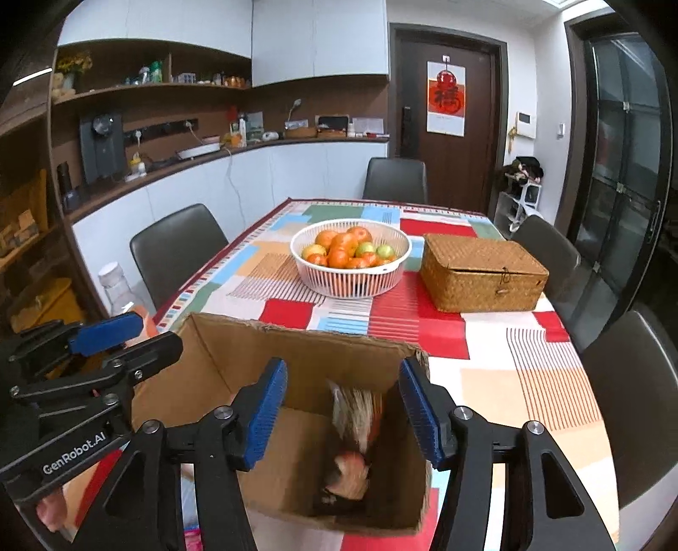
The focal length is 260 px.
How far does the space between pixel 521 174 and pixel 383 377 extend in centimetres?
205.1

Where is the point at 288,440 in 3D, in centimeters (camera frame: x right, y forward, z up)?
(-6.4, 26.8, -17.5)

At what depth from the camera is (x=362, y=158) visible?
1690mm

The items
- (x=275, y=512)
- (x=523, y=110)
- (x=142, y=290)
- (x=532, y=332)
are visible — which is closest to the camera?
(x=275, y=512)

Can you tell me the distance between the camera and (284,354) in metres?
0.238

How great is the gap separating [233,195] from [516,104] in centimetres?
227.9

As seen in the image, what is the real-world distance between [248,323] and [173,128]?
1767mm

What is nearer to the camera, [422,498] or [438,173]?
[422,498]

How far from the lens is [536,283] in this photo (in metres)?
0.422

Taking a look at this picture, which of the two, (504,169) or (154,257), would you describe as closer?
(154,257)

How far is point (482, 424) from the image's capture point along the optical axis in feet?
0.209

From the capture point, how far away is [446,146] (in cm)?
188.3

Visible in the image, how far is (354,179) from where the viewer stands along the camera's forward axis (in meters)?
1.792

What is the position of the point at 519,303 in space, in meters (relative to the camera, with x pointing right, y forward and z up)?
(0.362, 0.449, -0.024)

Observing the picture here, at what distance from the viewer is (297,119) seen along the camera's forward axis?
1810mm

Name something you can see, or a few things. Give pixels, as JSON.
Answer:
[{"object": "blurred biscuit packet", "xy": [354, 440]}]

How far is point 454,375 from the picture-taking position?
0.349 m

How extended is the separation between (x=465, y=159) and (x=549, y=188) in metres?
0.816
